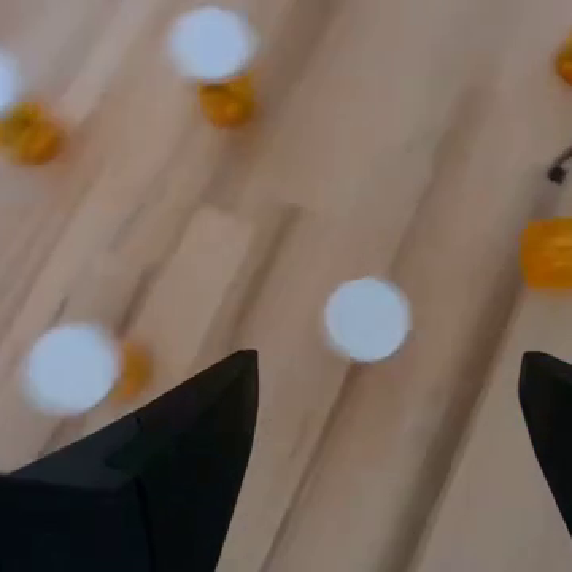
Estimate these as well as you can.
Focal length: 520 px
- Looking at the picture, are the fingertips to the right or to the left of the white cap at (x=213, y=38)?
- right
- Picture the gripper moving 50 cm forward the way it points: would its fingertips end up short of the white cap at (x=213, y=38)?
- no
